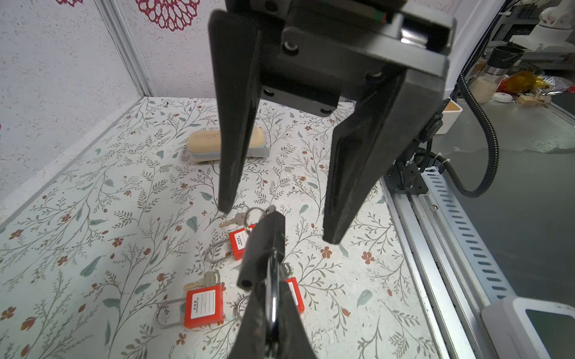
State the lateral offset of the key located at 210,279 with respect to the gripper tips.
Left by 8.5 cm

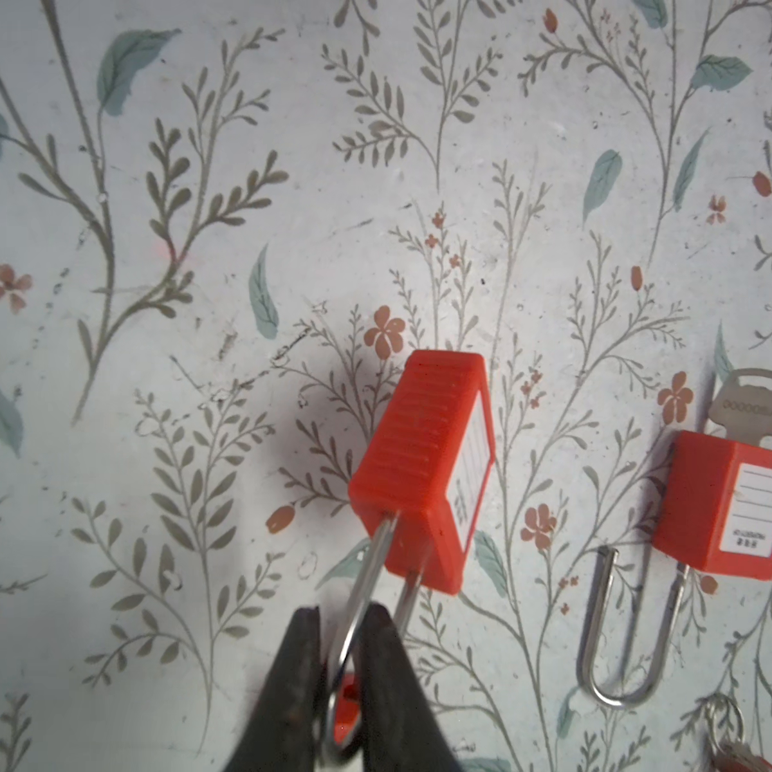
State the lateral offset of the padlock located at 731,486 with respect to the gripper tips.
Right by 13.9 cm

